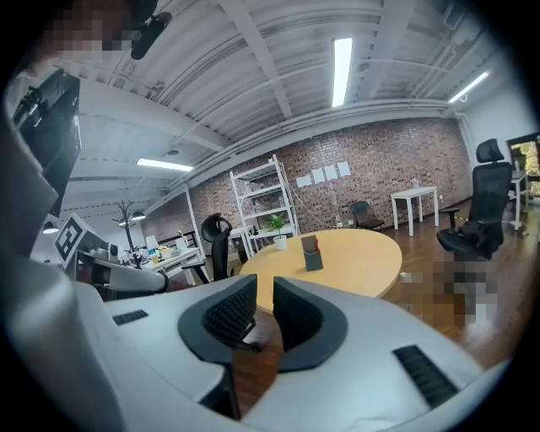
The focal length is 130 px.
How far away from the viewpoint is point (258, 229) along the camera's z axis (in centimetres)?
298.9

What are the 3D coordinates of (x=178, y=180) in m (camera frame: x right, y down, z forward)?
(-2.645, -1.000, 3.233)

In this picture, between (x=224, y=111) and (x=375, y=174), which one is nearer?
(x=224, y=111)

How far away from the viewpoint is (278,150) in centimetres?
267.2

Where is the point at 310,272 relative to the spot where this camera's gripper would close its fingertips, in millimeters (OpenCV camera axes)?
(211, 227, 469)

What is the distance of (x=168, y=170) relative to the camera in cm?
285.3

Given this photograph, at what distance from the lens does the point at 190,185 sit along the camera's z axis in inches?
142.60

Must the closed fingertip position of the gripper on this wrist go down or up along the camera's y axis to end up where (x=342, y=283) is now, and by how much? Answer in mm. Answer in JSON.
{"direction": "down", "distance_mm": 214}

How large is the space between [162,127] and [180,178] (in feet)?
6.66

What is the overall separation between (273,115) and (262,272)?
9.406 feet

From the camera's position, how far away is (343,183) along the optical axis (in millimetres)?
2340

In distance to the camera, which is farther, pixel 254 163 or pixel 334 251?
pixel 254 163

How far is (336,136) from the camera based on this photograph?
2.25 meters

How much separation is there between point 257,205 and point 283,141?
1559 mm

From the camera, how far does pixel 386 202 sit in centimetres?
207.6

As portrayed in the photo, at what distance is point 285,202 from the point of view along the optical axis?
216.9cm

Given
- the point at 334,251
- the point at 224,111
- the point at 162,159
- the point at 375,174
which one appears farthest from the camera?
the point at 162,159

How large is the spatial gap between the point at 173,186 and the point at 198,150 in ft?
5.28

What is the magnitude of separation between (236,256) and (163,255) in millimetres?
1484

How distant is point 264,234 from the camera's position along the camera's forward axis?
2.43 m

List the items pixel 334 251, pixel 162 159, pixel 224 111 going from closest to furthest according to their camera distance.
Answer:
pixel 334 251, pixel 224 111, pixel 162 159

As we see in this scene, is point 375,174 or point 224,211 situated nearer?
point 375,174

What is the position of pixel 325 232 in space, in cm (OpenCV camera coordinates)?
(53.1, 16.4, 112.4)

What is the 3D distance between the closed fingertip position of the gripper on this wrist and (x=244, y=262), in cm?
280.8

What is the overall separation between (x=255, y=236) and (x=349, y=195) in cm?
209.3

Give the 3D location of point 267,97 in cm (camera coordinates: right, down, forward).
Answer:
(-2.3, -202.7, 173.5)

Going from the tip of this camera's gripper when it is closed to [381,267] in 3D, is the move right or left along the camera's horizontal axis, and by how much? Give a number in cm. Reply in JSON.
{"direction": "right", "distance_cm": 47.8}
